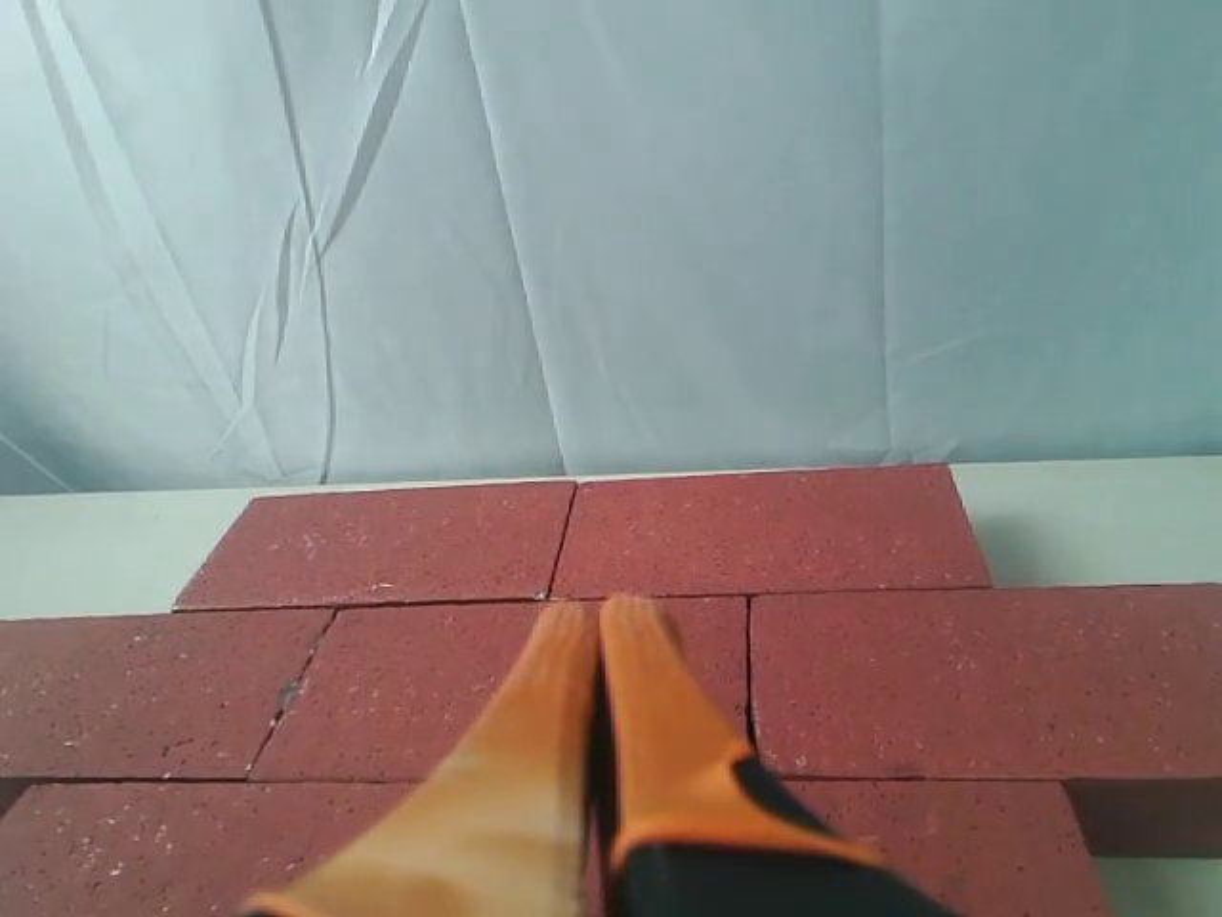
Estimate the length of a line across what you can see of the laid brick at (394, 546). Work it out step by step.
True size ≈ 23.3 cm
Edge pixels: (212, 555), (559, 538)
Size in pixels = √((559 − 212)² + (555 − 538)²) = 347 px
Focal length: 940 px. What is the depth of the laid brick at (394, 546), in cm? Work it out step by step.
Distance = focal length × true size / size in pixels = 940 × 23.3 / 347 = 63.1 cm
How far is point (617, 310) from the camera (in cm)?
66.5
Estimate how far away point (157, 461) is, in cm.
81.9
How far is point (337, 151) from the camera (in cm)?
63.8
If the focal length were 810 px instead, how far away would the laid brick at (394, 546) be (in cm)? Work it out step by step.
Distance = focal length × true size / size in pixels = 810 × 23.3 / 347 = 54.4 cm
